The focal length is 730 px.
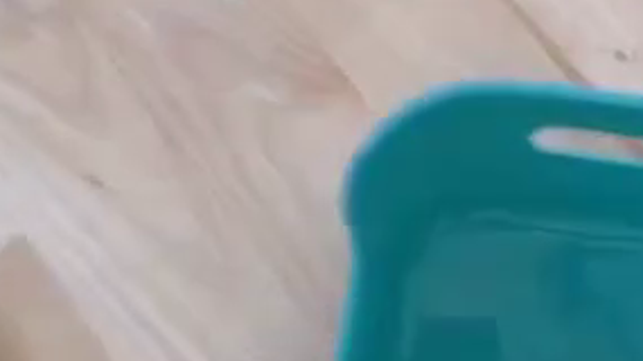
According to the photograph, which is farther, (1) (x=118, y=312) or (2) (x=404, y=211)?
(1) (x=118, y=312)

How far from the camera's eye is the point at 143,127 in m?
0.199

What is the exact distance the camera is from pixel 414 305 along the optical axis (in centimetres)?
17.6

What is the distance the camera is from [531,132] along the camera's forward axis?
143 millimetres

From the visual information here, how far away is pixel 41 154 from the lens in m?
0.202

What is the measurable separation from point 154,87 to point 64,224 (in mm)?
42

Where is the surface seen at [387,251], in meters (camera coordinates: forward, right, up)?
(0.168, 0.015, -0.016)

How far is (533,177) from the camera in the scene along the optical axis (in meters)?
0.159

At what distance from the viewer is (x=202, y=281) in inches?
7.39

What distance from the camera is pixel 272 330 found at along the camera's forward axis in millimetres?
182

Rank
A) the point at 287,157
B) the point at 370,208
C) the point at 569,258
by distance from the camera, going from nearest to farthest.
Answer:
the point at 370,208 → the point at 569,258 → the point at 287,157

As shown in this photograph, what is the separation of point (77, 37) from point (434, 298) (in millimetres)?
116

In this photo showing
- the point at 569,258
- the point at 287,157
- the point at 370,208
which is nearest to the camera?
the point at 370,208

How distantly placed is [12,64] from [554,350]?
0.516 ft

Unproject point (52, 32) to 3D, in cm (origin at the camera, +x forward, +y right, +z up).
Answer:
(20.9, -6.9, 3.7)

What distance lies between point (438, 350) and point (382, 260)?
0.091 feet

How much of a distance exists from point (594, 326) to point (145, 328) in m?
0.111

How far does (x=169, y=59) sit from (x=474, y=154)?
0.295ft

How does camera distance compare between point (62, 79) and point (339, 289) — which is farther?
point (62, 79)

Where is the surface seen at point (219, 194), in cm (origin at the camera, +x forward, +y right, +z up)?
(19.2, -2.5, -0.4)

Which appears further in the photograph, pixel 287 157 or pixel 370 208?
pixel 287 157

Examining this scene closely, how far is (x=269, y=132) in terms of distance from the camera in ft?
0.636

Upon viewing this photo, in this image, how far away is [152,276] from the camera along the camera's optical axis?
19.0 centimetres
